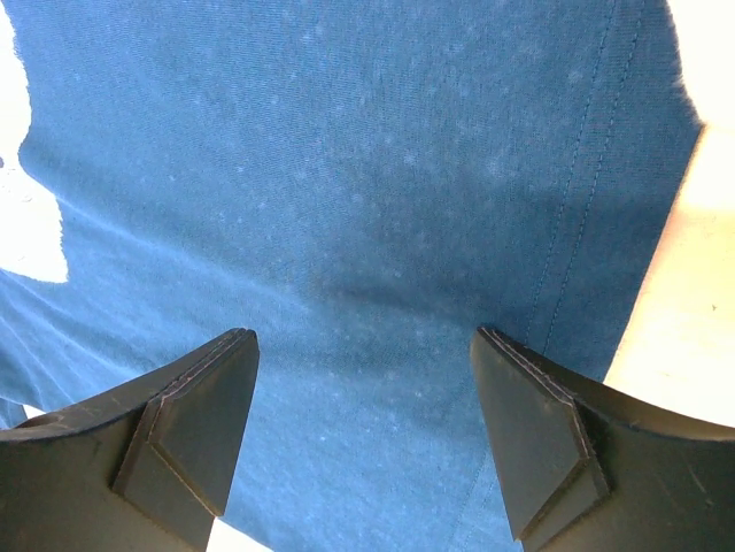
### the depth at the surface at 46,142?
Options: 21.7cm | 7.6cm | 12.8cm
21.7cm

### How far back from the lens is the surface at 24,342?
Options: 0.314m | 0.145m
0.314m

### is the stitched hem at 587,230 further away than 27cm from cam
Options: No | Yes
No

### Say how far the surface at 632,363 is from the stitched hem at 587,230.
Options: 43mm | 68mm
43mm

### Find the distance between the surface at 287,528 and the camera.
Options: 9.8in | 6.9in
9.8in

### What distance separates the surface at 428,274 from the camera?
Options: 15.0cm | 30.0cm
15.0cm

